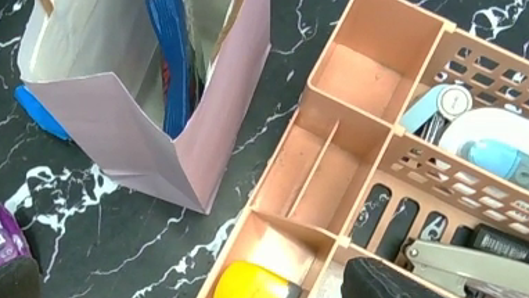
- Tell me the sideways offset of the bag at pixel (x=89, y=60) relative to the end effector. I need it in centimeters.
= left by 6.3
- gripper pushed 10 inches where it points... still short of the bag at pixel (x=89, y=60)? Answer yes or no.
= No
